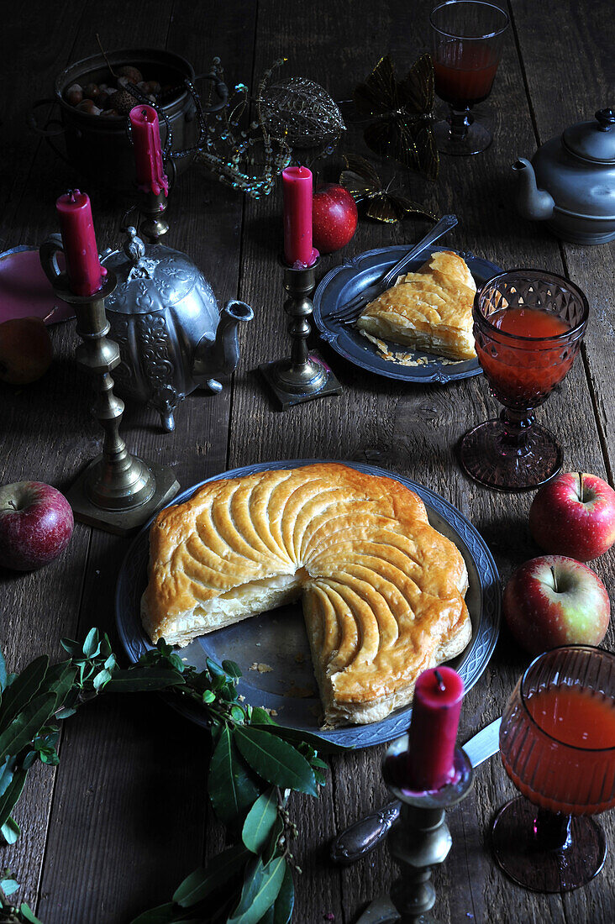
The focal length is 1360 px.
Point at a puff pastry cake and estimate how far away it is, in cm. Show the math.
Position in the image: (317, 563)
Edge pixels: (153, 529), (469, 624)
Size in pixels = sqrt((469 - 153)^2 + (624 - 529)^2) = 330 px
Physical size ≈ 22.2 cm
Depth = focal length * physical size / size in pixels = 1360 * 22.2 / 330 = 91.5 cm
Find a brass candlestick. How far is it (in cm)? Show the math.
Position in the image: (112, 470)
Edge pixels: (59, 234), (131, 528)
Size in pixels = sqrt((131 - 59)^2 + (528 - 234)^2) = 303 px
Physical size ≈ 22.1 cm
Depth = focal length * physical size / size in pixels = 1360 * 22.1 / 303 = 99.2 cm
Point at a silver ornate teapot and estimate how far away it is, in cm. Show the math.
Position in the image: (168, 327)
Edge pixels: (131, 228), (174, 427)
Size in pixels = sqrt((174 - 131)^2 + (427 - 228)^2) = 204 px
Physical size ≈ 15.3 cm
Depth = focal length * physical size / size in pixels = 1360 * 15.3 / 204 = 102.0 cm
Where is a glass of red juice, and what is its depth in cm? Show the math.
Position in the image: (522, 372)
Edge pixels: (505, 489), (536, 270)
Size in pixels = sqrt((536 - 505)^2 + (489 - 270)^2) = 221 px
Physical size ≈ 16.4 cm
Depth = focal length * physical size / size in pixels = 1360 * 16.4 / 221 = 100.9 cm
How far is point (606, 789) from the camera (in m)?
0.748
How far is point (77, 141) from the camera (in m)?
1.184
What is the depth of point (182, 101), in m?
1.185
